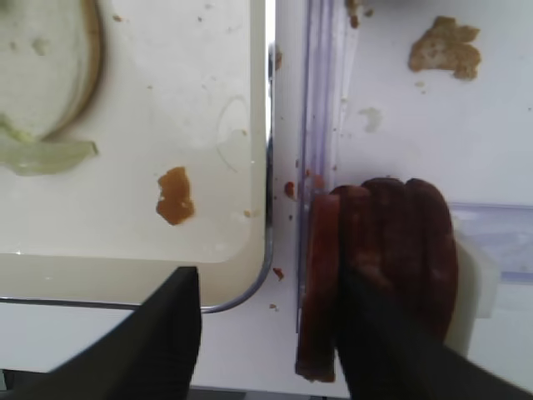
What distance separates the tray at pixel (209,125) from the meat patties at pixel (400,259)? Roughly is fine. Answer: Close to 0.09 m.
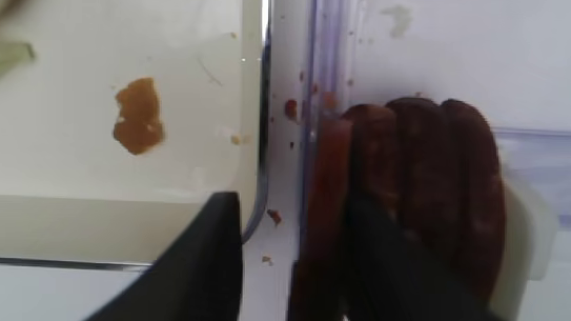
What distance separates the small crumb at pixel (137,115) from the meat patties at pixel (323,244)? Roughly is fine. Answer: Close to 0.09 m.
